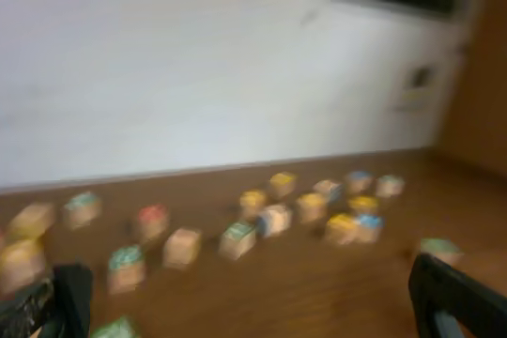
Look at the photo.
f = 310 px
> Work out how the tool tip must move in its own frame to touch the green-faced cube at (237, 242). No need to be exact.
left: 5mm; down: 200mm; forward: 259mm
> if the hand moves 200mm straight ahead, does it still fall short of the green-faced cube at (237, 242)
yes
